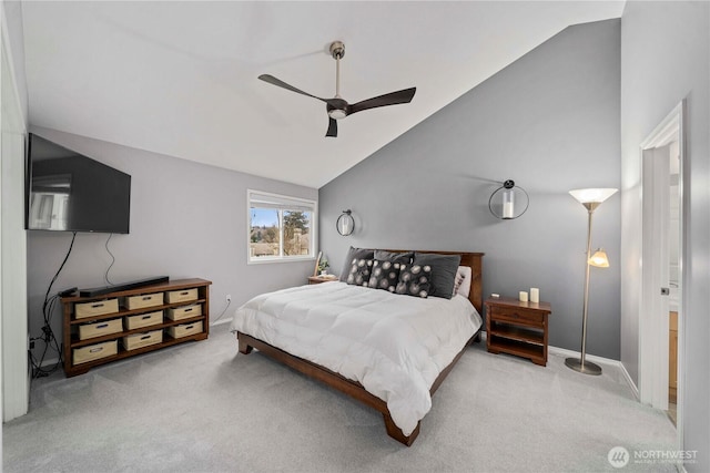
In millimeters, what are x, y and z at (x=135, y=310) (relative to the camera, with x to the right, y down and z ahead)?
(-2224, 754, 2930)

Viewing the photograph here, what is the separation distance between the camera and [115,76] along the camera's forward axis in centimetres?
238

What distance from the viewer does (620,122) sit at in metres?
2.91

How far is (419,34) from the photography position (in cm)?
273

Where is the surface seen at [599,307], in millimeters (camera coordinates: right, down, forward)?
(2574, 747, 3037)

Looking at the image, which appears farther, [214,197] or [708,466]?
[214,197]

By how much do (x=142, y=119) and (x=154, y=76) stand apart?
2.09 ft

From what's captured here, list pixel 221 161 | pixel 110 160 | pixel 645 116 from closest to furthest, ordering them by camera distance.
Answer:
pixel 645 116
pixel 110 160
pixel 221 161

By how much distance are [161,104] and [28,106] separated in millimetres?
1021

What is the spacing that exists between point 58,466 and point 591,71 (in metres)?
5.41

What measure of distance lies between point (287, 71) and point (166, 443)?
3093 millimetres

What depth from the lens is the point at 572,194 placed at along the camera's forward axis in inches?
113

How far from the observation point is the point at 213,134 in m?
3.39

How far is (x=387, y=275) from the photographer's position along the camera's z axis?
11.5 feet

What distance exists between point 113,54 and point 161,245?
2075 mm

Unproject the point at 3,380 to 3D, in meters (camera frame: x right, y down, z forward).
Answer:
(-2.46, 1.01, 2.02)

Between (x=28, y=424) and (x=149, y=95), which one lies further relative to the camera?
(x=149, y=95)

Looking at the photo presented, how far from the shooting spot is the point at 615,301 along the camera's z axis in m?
2.96

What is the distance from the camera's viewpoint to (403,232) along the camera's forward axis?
4.45m

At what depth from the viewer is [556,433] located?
6.37 ft

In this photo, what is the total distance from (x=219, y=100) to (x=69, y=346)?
2.62 metres

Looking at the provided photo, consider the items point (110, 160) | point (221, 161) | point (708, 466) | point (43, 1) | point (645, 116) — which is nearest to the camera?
point (708, 466)
